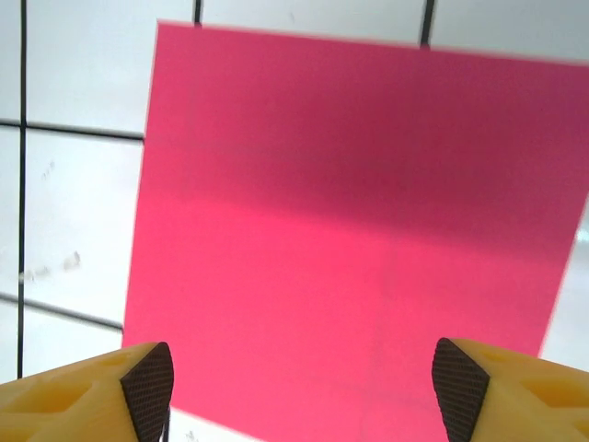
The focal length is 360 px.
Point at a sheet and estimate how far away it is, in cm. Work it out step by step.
Position in the image: (360, 230)
Opposite edges: (134, 222), (565, 268)
Span in the image = √((565 − 134)² + (268 − 222)²) = 433 px
Physical span ≈ 19.1 cm
Distance = focal length × physical span / span in the image = 360 × 19.1 / 433 = 15.9 cm
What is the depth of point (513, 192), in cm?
13.9
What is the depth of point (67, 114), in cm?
18.7
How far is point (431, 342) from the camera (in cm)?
15.4
